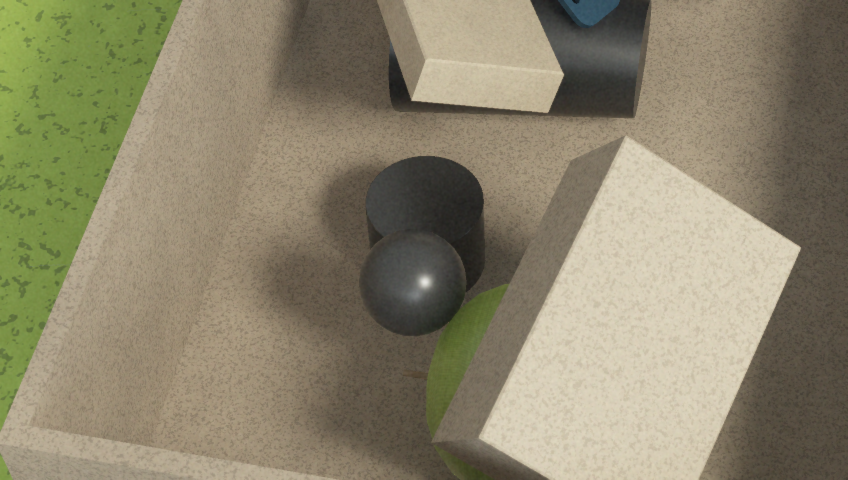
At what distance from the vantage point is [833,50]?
0.794 meters

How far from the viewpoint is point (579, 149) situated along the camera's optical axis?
76.4cm

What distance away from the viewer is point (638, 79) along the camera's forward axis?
737 millimetres

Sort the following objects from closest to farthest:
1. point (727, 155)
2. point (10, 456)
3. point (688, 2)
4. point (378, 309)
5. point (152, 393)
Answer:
point (10, 456), point (378, 309), point (152, 393), point (727, 155), point (688, 2)

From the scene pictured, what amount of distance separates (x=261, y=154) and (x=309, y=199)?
35 millimetres

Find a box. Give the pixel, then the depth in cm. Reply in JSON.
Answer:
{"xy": [619, 328], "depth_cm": 55.8}

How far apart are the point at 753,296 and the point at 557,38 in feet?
0.614

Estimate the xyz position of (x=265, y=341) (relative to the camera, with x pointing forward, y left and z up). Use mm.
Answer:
(709, 66, -42)

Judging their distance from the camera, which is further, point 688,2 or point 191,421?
point 688,2

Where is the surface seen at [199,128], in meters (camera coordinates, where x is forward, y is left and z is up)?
(0.684, 0.090, 0.044)

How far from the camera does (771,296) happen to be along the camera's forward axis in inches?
22.79

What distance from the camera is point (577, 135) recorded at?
769mm

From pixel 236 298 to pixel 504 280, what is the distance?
113 mm

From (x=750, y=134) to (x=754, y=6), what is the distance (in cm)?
8.0

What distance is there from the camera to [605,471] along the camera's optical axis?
549 mm

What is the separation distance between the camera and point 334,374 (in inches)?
27.47

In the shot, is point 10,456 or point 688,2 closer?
point 10,456

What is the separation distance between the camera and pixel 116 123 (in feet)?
2.590
